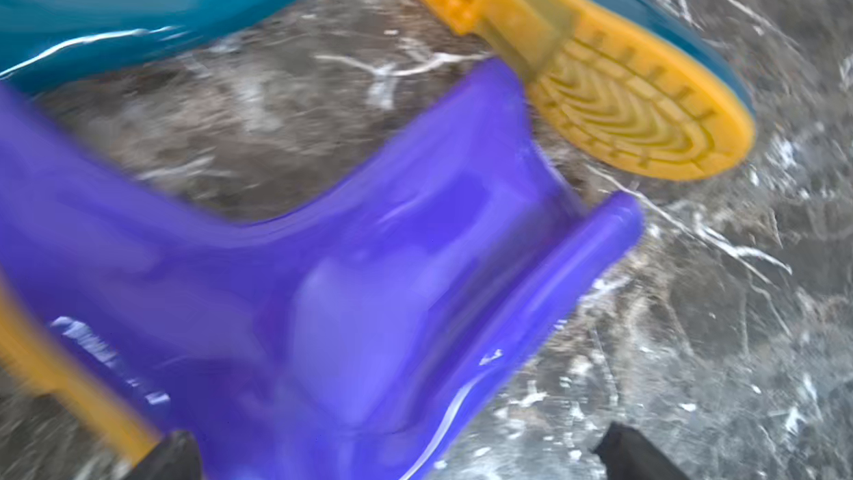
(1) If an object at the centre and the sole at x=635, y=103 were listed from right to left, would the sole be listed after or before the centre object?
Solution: before
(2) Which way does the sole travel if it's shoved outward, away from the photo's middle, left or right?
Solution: right
